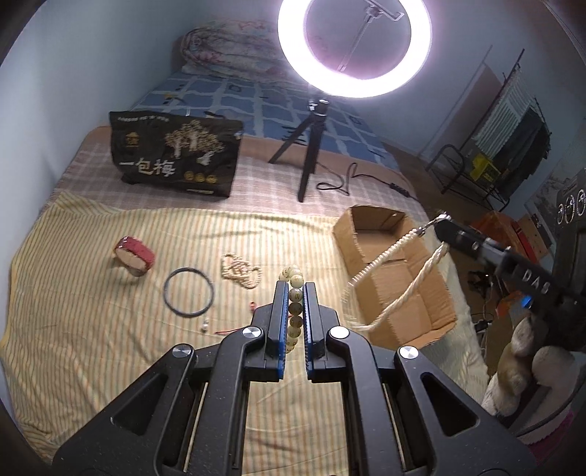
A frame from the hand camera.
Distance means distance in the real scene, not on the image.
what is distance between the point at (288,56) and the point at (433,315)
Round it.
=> That's roughly 52 centimetres.
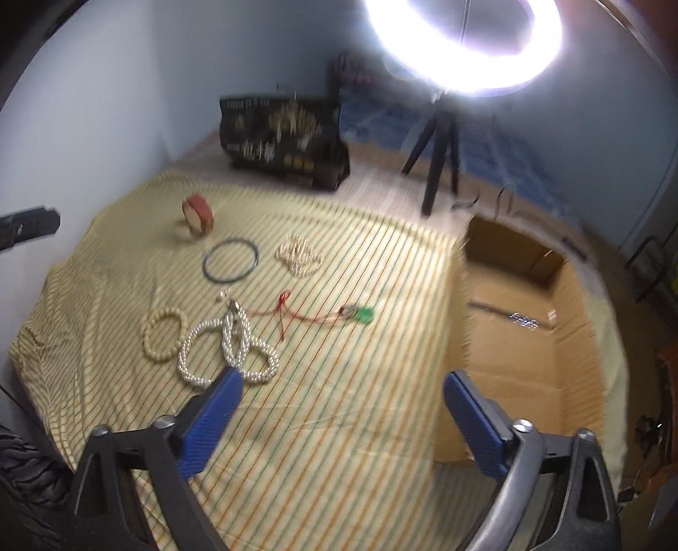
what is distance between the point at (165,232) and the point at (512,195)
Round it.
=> That's roughly 67 centimetres.
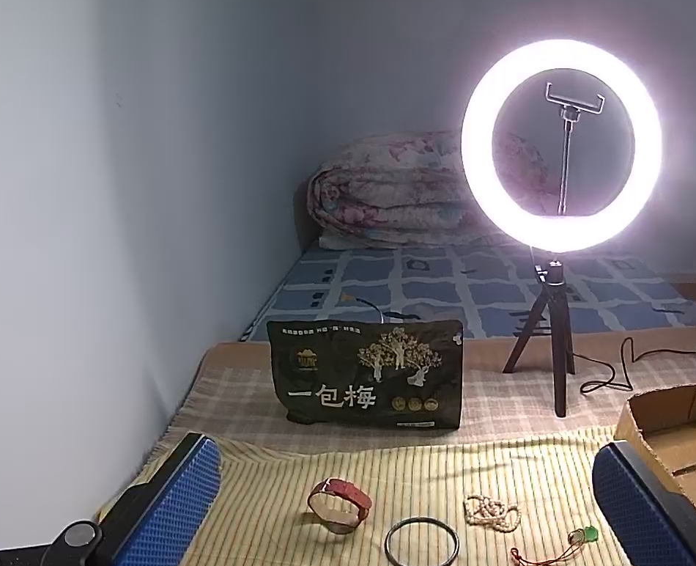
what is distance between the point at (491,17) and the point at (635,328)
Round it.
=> That's roughly 130 centimetres.
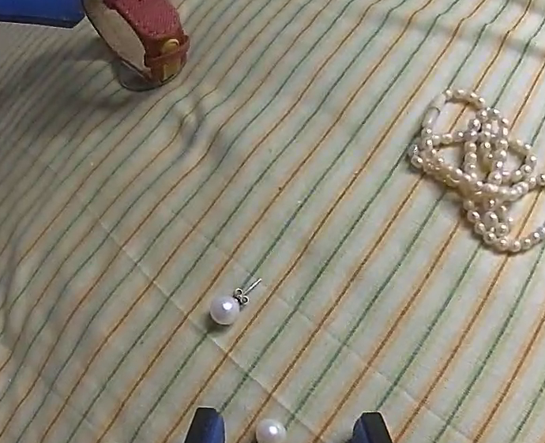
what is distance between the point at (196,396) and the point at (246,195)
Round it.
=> That's roughly 7 centimetres.
